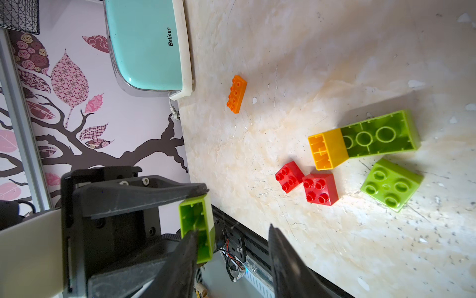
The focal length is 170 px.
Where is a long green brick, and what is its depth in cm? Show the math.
Position in the image: (195, 212)
Edges: (181, 232), (214, 227)
Size in the image = √((214 − 181)² + (232 − 227)²) = 33 px
True size ≈ 1.9 cm
Distance from the camera = focal length × true size ÷ size in the image = 170 × 1.9 ÷ 33 = 9.8 cm
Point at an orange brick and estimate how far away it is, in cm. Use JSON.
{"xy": [238, 87], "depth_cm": 31.2}
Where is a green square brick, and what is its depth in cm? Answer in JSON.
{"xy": [390, 184], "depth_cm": 15.0}
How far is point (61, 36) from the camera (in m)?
0.528
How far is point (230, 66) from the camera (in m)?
0.343
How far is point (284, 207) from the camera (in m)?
0.284
